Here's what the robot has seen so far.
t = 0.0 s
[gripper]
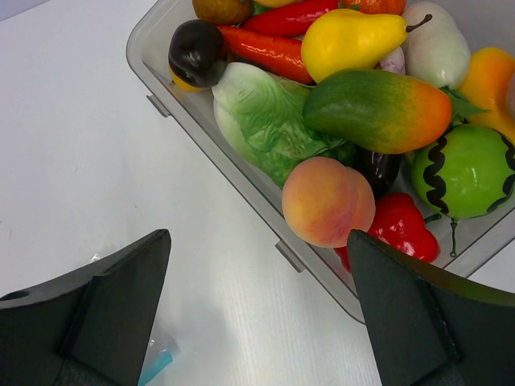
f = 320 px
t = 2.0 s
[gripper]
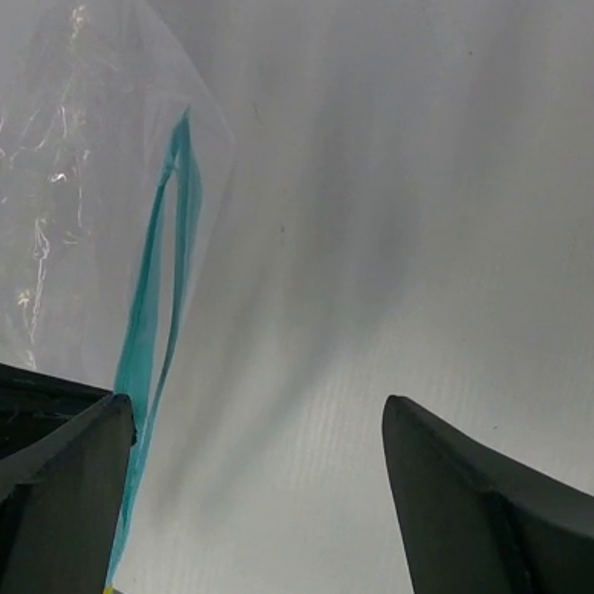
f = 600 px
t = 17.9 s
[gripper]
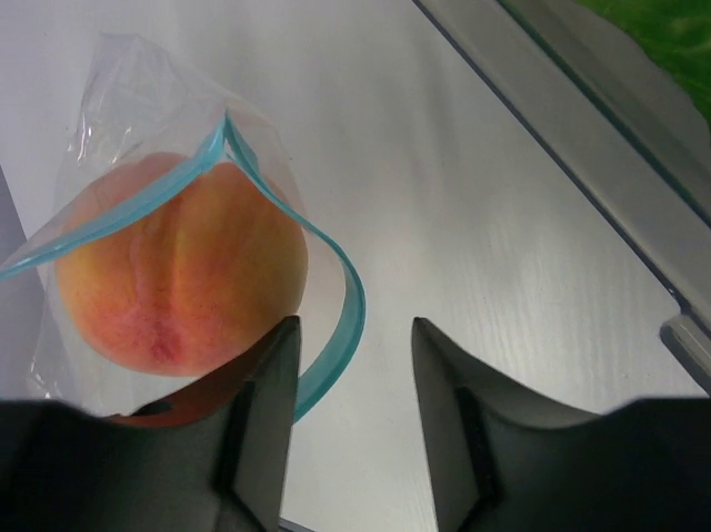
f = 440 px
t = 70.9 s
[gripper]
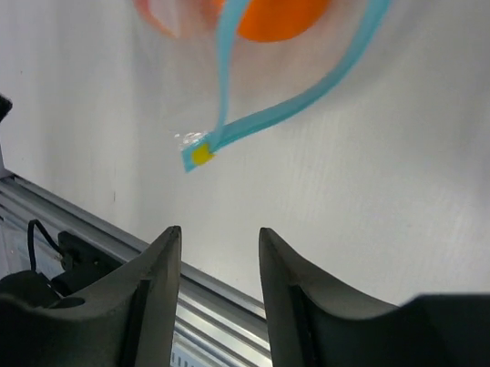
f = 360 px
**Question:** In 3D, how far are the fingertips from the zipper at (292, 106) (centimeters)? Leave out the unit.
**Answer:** 15.8

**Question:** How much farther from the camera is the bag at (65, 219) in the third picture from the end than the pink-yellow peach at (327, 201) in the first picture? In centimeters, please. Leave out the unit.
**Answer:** 6.1

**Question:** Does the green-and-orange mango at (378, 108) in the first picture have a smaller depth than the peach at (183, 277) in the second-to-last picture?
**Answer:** no

